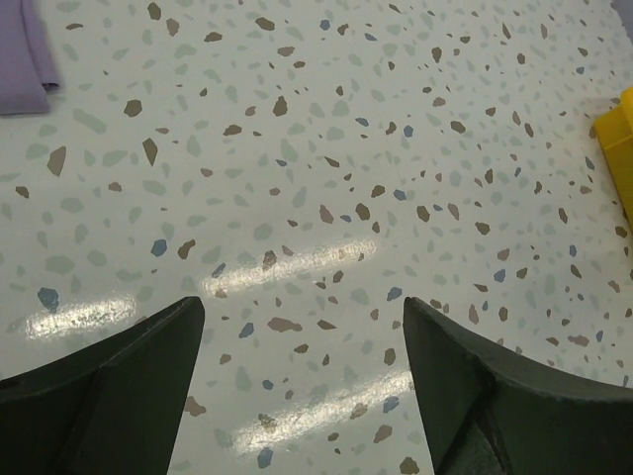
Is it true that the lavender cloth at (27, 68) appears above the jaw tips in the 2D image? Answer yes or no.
Yes
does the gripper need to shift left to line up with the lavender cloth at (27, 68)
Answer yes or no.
Yes
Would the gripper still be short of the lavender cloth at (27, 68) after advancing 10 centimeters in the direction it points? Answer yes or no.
Yes
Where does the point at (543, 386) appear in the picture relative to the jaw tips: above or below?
Below
